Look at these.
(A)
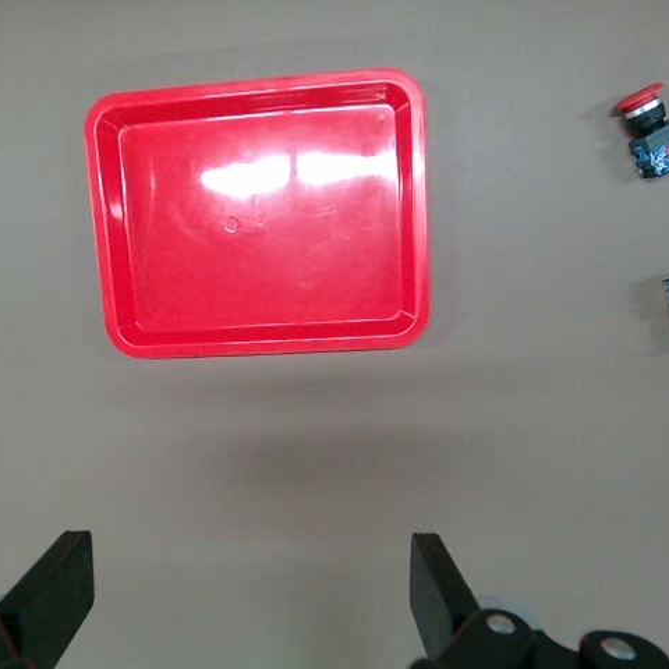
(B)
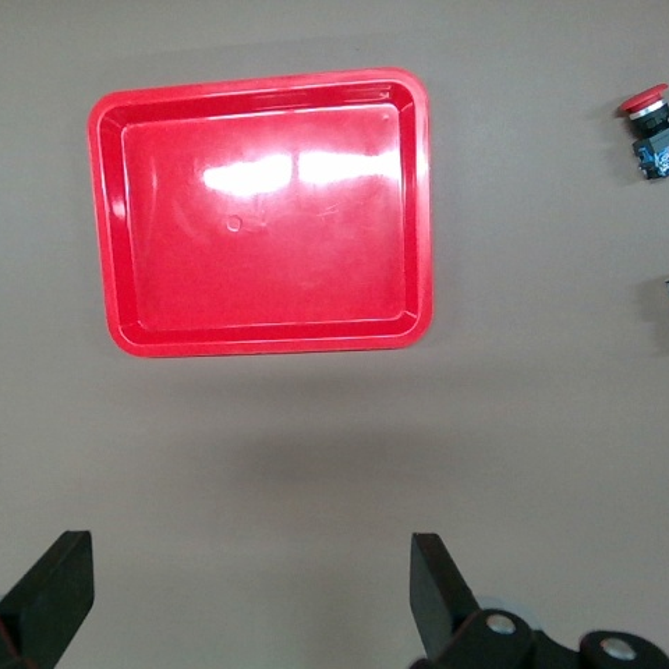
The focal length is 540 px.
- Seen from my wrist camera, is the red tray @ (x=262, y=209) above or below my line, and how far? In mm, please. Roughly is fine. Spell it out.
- One hundred sixty-one millimetres up
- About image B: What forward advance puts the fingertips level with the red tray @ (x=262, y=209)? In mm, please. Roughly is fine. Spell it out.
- Four hundred six millimetres
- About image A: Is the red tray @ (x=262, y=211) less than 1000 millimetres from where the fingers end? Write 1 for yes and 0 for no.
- 1
